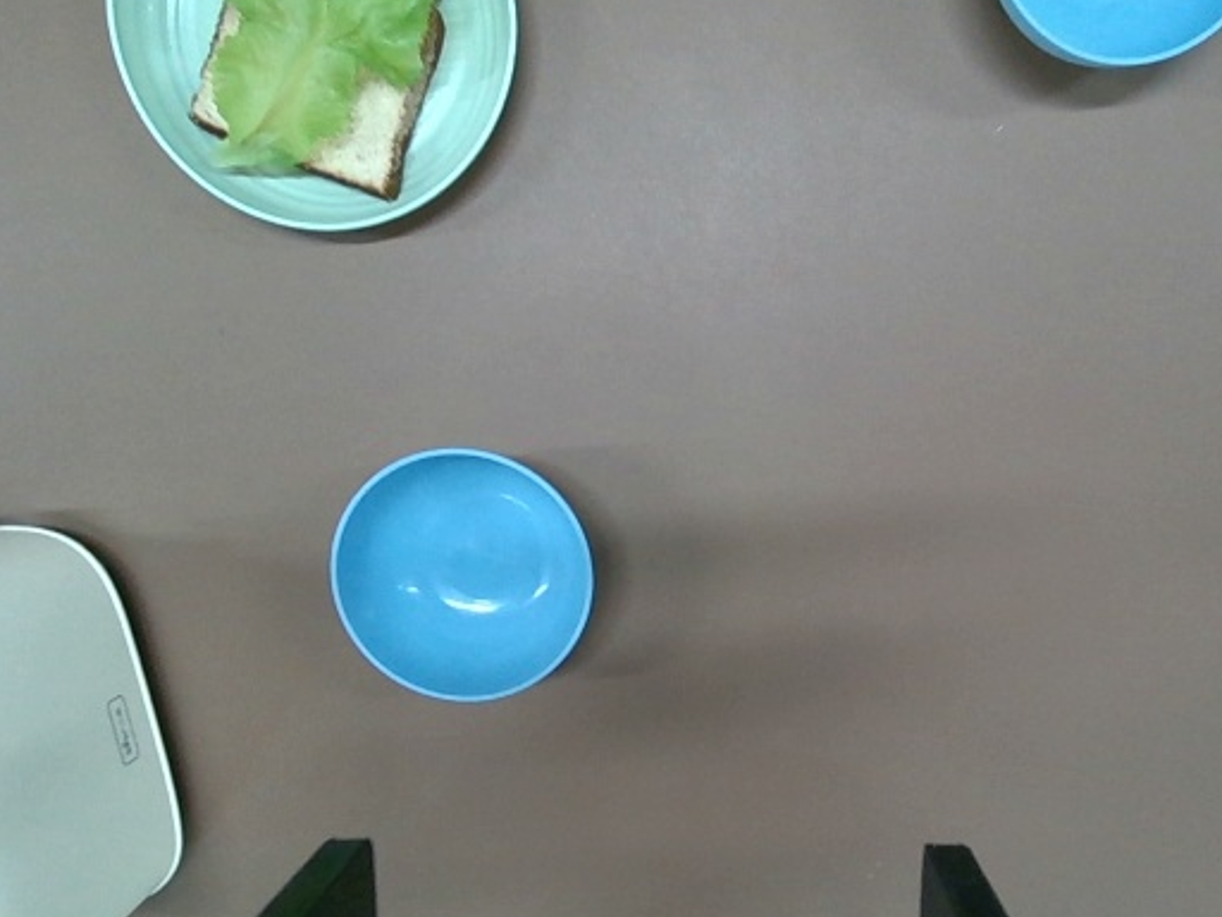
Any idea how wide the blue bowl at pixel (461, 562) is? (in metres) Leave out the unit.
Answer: 0.133
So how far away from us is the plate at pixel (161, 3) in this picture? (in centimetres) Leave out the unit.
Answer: 45.6
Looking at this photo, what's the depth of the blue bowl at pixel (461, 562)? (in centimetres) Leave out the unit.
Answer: 50.9
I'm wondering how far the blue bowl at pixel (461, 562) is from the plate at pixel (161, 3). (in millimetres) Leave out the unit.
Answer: 316
